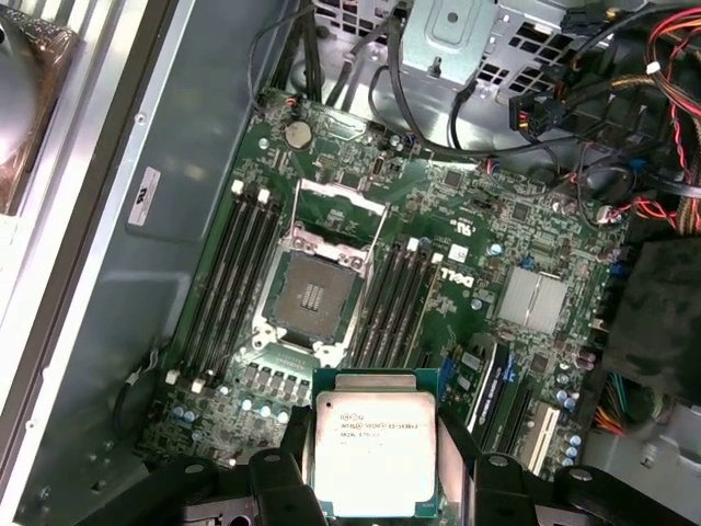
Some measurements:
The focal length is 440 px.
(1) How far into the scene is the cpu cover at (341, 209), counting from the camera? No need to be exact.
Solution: around 33 cm
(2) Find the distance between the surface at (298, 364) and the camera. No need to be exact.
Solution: around 33 cm
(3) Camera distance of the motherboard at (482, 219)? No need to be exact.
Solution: around 33 cm
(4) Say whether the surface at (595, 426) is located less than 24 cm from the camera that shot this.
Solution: nope
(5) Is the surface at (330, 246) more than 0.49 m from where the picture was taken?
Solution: nope
